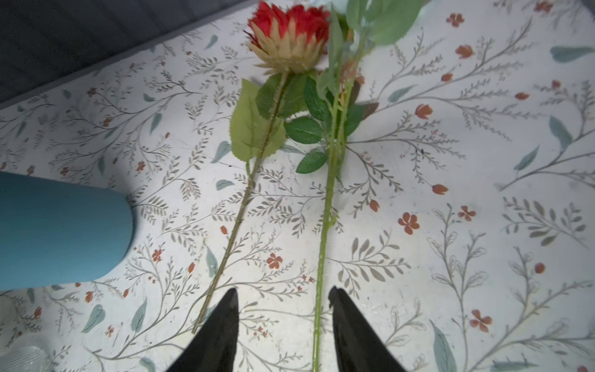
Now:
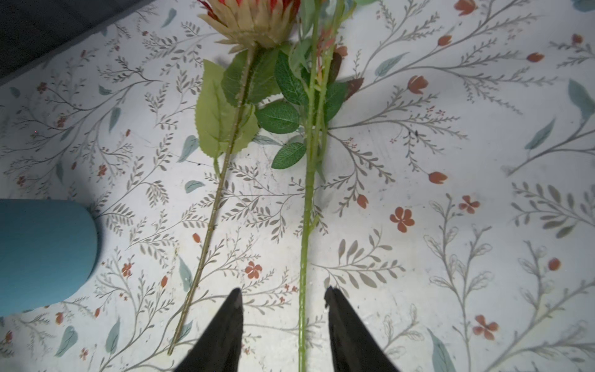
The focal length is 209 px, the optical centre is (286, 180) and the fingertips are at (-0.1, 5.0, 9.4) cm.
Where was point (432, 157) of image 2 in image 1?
[435, 171]
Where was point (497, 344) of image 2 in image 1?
[491, 336]
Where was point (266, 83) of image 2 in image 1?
[296, 101]
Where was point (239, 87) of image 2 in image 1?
[272, 103]
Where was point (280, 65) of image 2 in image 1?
[307, 87]
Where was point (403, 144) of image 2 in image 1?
[411, 159]
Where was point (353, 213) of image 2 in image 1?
[365, 215]
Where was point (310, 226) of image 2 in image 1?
[328, 224]
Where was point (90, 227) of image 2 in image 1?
[127, 214]
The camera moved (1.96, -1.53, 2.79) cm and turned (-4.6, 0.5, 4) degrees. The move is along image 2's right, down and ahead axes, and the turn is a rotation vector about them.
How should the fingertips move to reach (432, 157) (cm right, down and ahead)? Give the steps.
Same point in image 1: (435, 171)
Lens distortion: small
Without the rotation = (435, 171) rotated by (4.6, -0.5, -4) degrees = (432, 144)
Shift in y = 144 - 157 = -13 px
Pixels from centre = 144 - 180 = -36 px
Depth = (focal length * move down - pixels from centre * move ahead) / shift = (209 * (-1.53) - (-36) * 2.79) / (-13) = (-319.77 - (-100.44)) / (-13) = -219.33 / (-13) = 16.9 cm
Right of the camera = (x - centre x) * depth / focal length = (432 - 286) * 16.9 / 209 = 11.8 cm
Down from the camera = (y - centre y) * depth / focal length = (157 - 180) * 16.9 / 209 = -1.9 cm
Offset = (right, down, depth) - fingertips = (11.8, -1.9, 16.9) - (-0.1, 5.0, 9.4) = (11.9, -6.9, 7.5) cm
Is that point where the fingertips would close? no
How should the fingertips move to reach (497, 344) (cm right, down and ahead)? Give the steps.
Same point in image 1: (491, 336)
Lens distortion: small
Without the rotation = (491, 336) rotated by (4.6, -0.5, -4) degrees = (486, 297)
Shift in y = 297 - 344 = -47 px
Pixels from centre = 297 - 180 = 117 px
Depth = (focal length * move down - pixels from centre * move ahead) / shift = (209 * (-1.53) - 117 * 2.79) / (-47) = (-319.77 - 326.43) / (-47) = -646.2 / (-47) = 13.7 cm
Right of the camera ≈ 13.9 cm
Down from the camera ≈ 10.0 cm
Offset = (right, down, depth) - fingertips = (13.9, 10.0, 13.7) - (-0.1, 5.0, 9.4) = (14.0, 5.0, 4.3) cm
Is that point where the fingertips would close? no
